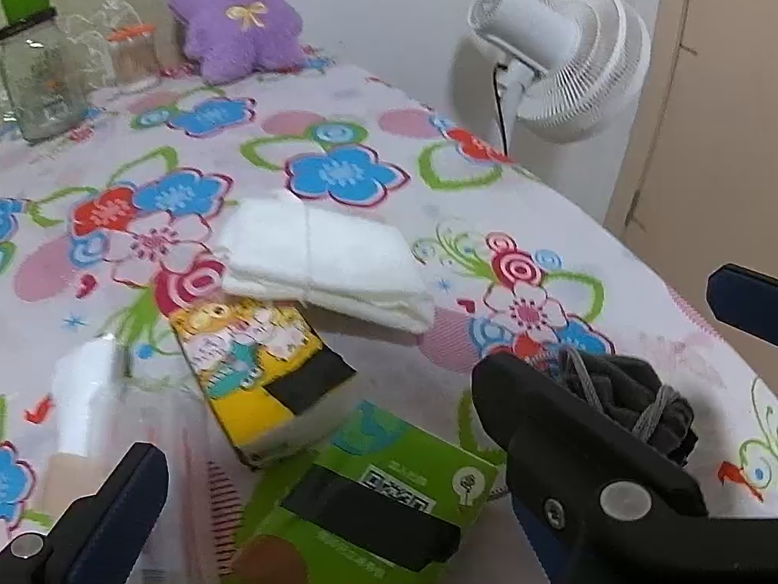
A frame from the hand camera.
(1) In a top-to-bottom list of what's in the photo, would the yellow pack @ (x=256, y=375) be placed ahead of the purple plush toy @ (x=233, y=6)?
Solution: No.
(2) Sliding the purple plush toy @ (x=233, y=6) straight sideways out of the frame, which way is the longer trip, left or right?
Solution: Right.
